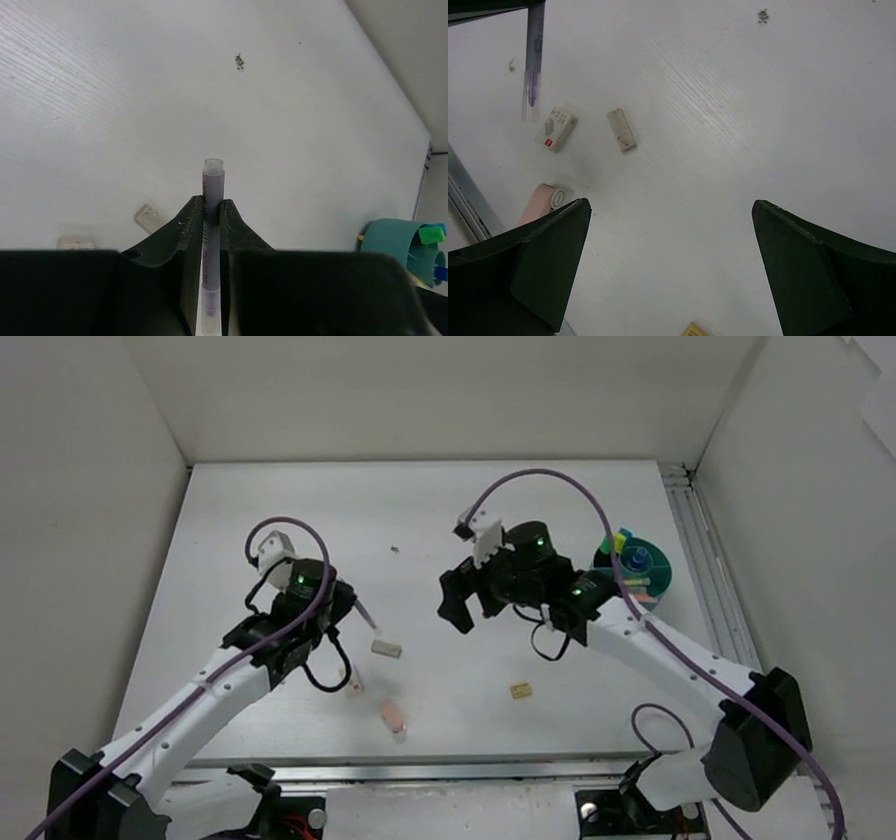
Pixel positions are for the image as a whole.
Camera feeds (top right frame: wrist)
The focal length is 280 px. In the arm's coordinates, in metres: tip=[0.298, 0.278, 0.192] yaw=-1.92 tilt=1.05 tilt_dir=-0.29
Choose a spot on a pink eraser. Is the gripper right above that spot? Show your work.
Pink eraser: at (538, 204)
Where the gripper would land: (690, 213)
Offset right in the image ≈ -0.175 m
Offset up in the image ≈ 0.010 m
Image right, in the arm's axes = (cos(yaw), sin(yaw)) = (cos(-1.92), sin(-1.92)) = (-0.342, -0.940)
Image up, in the arm's axes = (-sin(yaw), cos(yaw)) = (0.940, -0.342)
Move = offset right × image right + offset up × image up = -0.175 × (-0.342, -0.940) + 0.010 × (0.940, -0.342) = (0.069, 0.161) m
New position = tip + move = (0.298, 0.278) + (0.069, 0.161) = (0.367, 0.439) m
Length of the move = √(0.069² + 0.161²) = 0.175 m
Lined up (within 0.02 m)? 0.175 ≥ 0.02, so no
